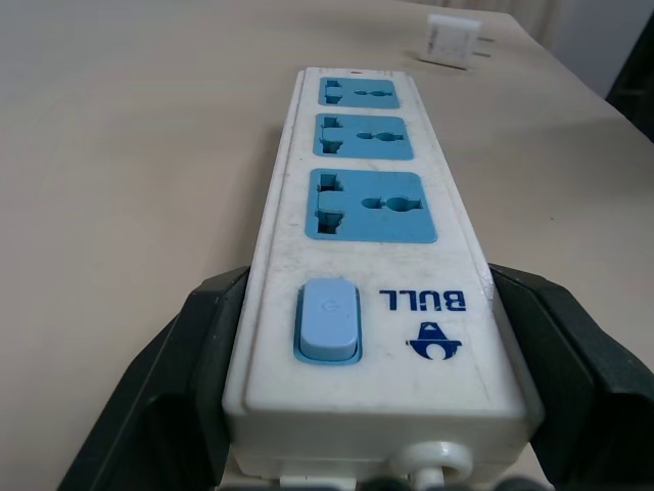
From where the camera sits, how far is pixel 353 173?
0.120m

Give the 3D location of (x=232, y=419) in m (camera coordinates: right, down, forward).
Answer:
(-0.016, 0.029, 0.066)

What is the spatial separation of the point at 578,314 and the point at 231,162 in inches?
5.81

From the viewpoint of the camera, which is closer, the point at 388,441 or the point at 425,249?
the point at 388,441

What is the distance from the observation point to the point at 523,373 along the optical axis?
0.072 m

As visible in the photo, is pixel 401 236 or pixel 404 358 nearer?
pixel 404 358

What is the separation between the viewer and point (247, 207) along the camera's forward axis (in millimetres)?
154

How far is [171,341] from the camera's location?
6.6cm

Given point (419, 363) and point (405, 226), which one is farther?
point (405, 226)

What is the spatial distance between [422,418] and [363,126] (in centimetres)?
10.8

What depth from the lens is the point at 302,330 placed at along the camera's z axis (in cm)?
7.2

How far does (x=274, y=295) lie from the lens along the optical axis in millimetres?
81

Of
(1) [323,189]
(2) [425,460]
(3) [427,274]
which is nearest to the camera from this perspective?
(2) [425,460]

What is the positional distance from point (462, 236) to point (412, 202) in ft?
0.060

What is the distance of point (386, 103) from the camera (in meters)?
0.164

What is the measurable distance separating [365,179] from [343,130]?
0.112ft

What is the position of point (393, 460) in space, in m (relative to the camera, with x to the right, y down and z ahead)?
(0.012, 0.039, 0.072)

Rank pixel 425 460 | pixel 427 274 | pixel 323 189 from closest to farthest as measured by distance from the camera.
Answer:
1. pixel 425 460
2. pixel 427 274
3. pixel 323 189

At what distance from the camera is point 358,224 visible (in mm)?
101

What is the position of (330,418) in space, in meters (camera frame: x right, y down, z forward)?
(0.000, 0.028, 0.066)

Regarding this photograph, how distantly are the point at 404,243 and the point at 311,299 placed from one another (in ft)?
0.101

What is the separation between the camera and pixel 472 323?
79mm
